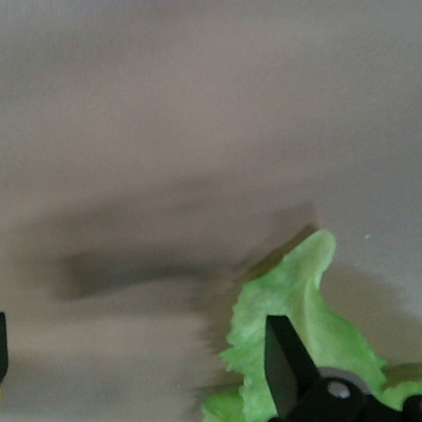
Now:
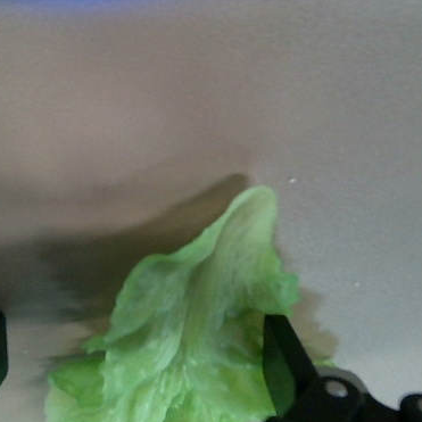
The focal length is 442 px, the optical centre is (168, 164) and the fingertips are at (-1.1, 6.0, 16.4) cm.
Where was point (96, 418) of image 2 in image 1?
out of view
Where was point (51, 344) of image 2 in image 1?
[199, 375]
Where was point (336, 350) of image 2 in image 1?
out of view
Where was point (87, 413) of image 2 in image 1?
out of view
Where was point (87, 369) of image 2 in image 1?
[230, 396]
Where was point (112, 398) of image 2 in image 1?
[253, 420]
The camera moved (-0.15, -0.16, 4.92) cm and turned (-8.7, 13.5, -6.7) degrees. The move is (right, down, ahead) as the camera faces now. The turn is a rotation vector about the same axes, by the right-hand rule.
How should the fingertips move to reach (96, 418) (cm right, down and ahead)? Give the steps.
Same point in image 1: out of view, so can't triangulate
Depth ≈ 15.2 cm
Right of the camera = (x − centre x) × depth / focal length = (96 − 168) × 15.2 / 442 = -2.5 cm
Down from the camera = (y − centre y) × depth / focal length = (418 − 164) × 15.2 / 442 = 8.7 cm
Offset = (right, down, depth) − fingertips = (-2.5, 8.7, 15.2) − (-1.1, 6.0, 16.4) = (-1.4, 2.7, -1.2) cm
If I closed now, would that point be between the fingertips? no
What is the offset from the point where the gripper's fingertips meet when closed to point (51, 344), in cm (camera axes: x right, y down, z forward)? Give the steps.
Same point in image 1: (199, 375)
Lens distortion: small
With the camera's turn undone = (199, 375) rotated by (8.7, -13.5, 6.7) degrees = (75, 296)
Parallax in y = 296 − 344 = -48 px
Pixels from centre = 296 − 164 = 132 px
Depth = (focal length × move down − pixels from centre × move ahead) / parallax = (442 × (-0.16) − 132 × 4.92) / (-48) = (-70.72 − 649.44) / (-48) = -720.16 / (-48) = 15.0 cm
Right of the camera = (x − centre x) × depth / focal length = (51 − 168) × 15.0 / 442 = -4.0 cm
Down from the camera = (y − centre y) × depth / focal length = (344 − 164) × 15.0 / 442 = 6.1 cm
Offset = (right, down, depth) − fingertips = (-4.0, 6.1, 15.0) − (-1.1, 6.0, 16.4) = (-2.9, 0.1, -1.4) cm
If I closed now, would that point be between the fingertips? maybe
